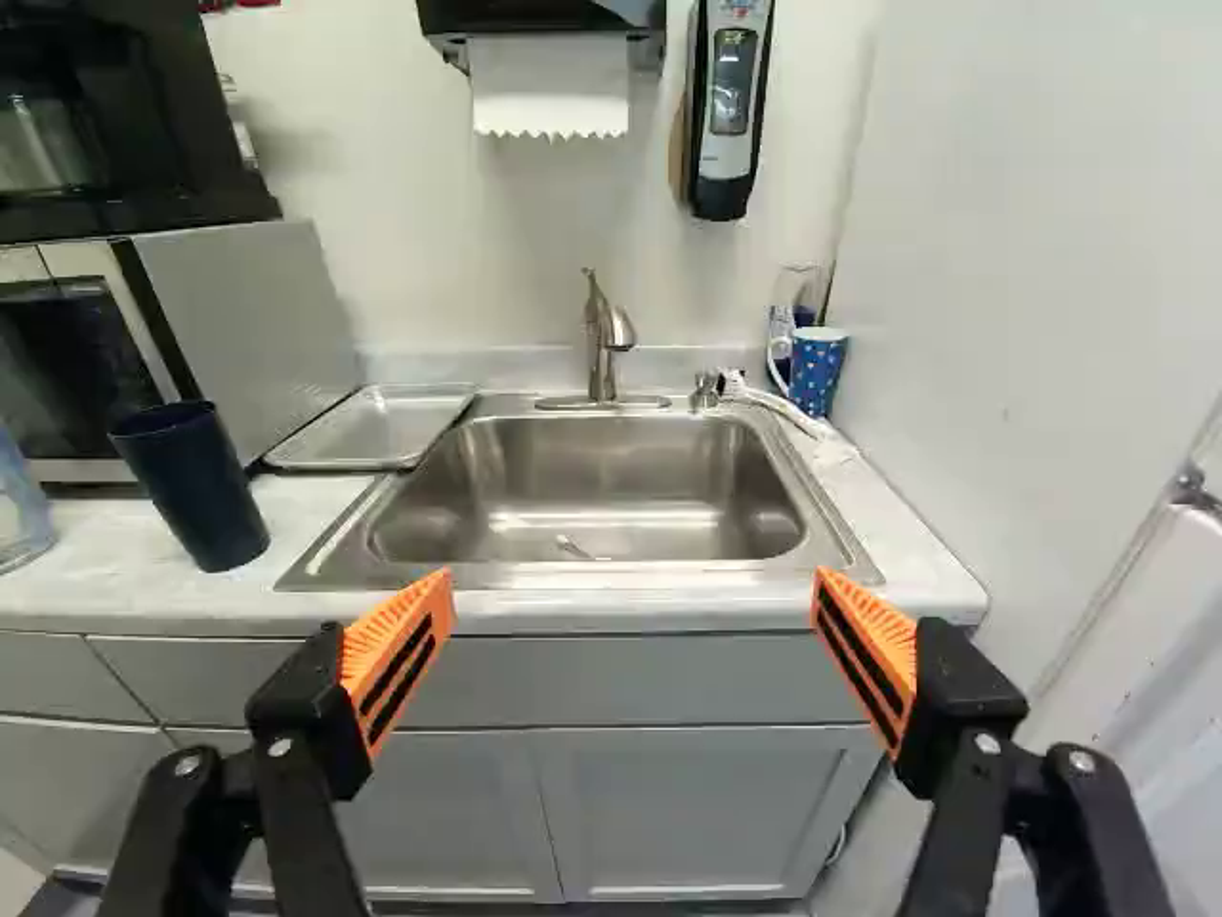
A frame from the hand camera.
farther item, the soap dispenser @ [730, 106] vs the dark blue cup @ [191, 488]	the soap dispenser
closer: the sink @ [592, 488] or the microwave @ [247, 323]	the microwave
spatial distance the dark blue cup @ [191, 488] to the sink @ [592, 488]	54 centimeters
distance between the shallow metal tray @ [371, 428] and the microwave @ [247, 323]	21 centimeters
